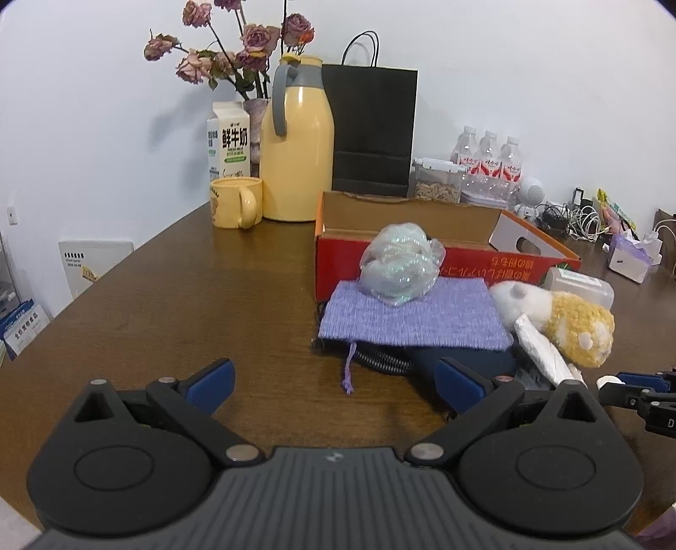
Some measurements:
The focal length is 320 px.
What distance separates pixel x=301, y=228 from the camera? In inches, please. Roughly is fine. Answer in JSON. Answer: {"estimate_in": 21}
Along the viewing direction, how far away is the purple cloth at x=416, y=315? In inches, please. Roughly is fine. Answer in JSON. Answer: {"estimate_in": 9}
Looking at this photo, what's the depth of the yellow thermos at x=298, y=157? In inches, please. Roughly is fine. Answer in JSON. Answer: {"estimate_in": 20}
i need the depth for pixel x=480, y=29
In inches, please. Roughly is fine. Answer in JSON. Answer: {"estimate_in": 22}
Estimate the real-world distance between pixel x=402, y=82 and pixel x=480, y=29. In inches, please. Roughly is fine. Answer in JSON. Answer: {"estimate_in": 13}
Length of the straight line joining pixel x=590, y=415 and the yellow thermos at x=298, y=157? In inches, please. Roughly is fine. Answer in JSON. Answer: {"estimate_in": 21}
